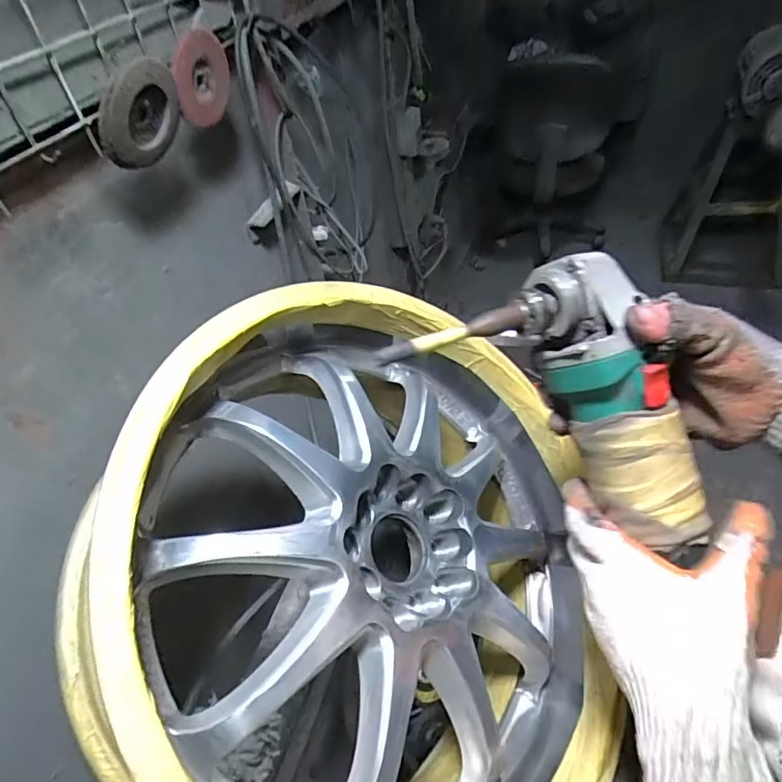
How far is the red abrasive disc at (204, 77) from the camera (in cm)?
58.3
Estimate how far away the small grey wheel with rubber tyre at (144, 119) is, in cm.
51.3
